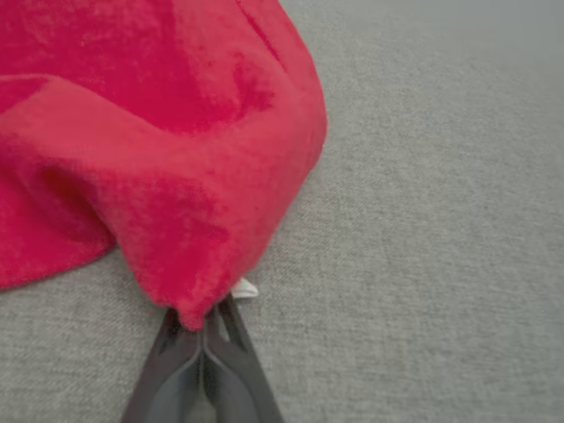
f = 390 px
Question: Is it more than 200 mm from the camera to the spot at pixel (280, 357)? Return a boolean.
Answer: false

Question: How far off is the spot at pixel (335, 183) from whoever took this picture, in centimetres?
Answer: 14.5 cm

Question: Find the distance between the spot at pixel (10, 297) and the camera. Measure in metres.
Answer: 0.079 m

